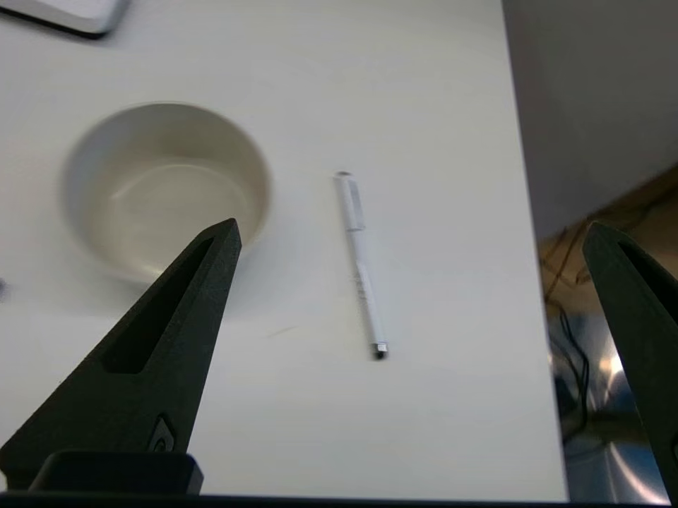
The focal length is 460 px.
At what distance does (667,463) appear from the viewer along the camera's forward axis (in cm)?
8.2

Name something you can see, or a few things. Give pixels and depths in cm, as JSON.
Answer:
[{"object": "bowl", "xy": [166, 187], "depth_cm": 31.0}, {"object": "pen", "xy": [359, 261], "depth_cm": 32.5}]

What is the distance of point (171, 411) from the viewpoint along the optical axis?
0.282 ft

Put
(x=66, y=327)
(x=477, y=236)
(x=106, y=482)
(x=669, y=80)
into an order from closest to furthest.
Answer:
1. (x=106, y=482)
2. (x=66, y=327)
3. (x=477, y=236)
4. (x=669, y=80)

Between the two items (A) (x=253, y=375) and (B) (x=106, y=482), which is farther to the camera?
(A) (x=253, y=375)

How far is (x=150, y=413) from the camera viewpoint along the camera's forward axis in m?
0.077

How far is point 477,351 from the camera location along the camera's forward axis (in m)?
0.321

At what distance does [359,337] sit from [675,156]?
732 millimetres

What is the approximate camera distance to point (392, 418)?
291 mm

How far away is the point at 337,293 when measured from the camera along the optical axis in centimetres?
31.6

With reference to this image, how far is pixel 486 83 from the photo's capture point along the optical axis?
42.8cm

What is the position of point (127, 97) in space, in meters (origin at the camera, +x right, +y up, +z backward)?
(-0.151, 0.113, -0.337)

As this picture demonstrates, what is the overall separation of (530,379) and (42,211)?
34.5cm

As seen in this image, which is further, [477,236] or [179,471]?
[477,236]

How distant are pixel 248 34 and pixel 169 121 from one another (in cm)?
14.3

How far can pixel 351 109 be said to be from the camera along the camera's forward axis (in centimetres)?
37.9

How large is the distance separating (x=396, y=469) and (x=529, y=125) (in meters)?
0.617

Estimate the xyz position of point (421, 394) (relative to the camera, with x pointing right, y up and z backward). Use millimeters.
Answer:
(56, -94, -301)
